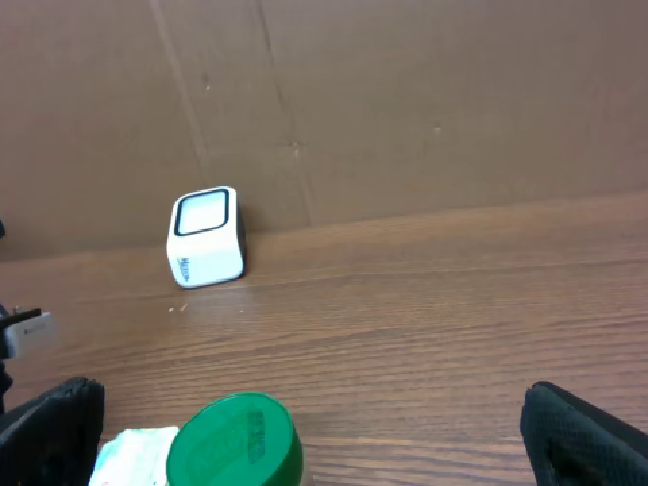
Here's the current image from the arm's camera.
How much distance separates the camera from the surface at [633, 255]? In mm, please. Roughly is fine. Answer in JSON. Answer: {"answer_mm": 431}
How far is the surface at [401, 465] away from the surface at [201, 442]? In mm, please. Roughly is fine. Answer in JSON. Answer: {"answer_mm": 132}
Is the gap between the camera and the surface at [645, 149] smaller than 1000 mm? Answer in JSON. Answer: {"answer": true}
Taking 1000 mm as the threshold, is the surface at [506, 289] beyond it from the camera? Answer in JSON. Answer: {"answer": false}
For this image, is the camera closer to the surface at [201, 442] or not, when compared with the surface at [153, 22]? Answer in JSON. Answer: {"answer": true}
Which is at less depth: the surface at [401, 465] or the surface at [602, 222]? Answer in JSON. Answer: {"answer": "surface at [401, 465]"}
